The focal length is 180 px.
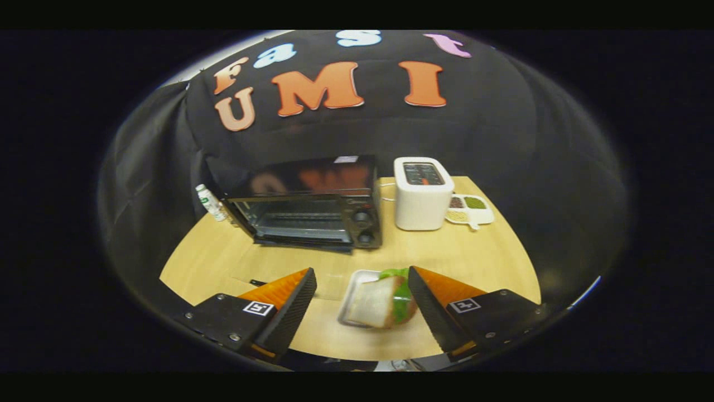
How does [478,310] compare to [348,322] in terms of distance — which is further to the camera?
[348,322]

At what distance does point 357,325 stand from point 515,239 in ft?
1.48

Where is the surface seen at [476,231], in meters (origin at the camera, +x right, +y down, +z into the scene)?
(0.297, 0.070, 0.406)

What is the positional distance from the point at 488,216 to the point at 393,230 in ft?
0.93

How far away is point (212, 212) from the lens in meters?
0.58

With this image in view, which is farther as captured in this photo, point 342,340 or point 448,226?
point 448,226

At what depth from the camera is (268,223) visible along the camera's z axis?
464 millimetres

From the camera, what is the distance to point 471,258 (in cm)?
34.4

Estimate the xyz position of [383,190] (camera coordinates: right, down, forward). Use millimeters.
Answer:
(73, -68, 607)

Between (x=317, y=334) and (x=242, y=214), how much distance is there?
35.7 cm

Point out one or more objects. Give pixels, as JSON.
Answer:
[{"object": "sandwich", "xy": [384, 301]}]

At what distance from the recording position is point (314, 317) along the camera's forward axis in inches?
10.89

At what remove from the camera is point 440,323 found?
0.07 meters

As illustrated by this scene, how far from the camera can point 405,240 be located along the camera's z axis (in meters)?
0.42

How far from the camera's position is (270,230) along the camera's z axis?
45.2 centimetres

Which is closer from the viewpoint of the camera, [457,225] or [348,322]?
[348,322]

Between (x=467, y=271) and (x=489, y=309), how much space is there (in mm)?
313

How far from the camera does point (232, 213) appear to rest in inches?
14.43
